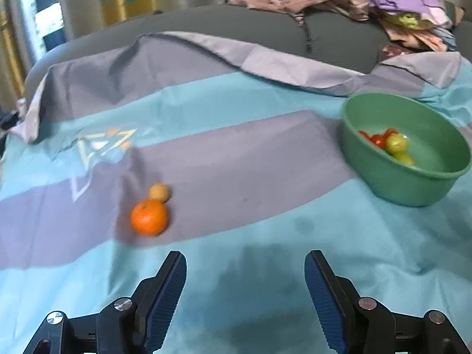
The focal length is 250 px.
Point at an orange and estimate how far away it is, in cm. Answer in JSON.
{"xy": [149, 217], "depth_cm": 25.1}
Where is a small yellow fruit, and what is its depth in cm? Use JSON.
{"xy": [160, 191], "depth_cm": 29.4}
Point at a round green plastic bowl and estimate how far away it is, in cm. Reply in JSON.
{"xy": [439, 151], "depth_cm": 32.0}
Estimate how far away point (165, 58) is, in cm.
48.5
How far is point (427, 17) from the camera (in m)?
0.44
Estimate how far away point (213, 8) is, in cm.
51.9
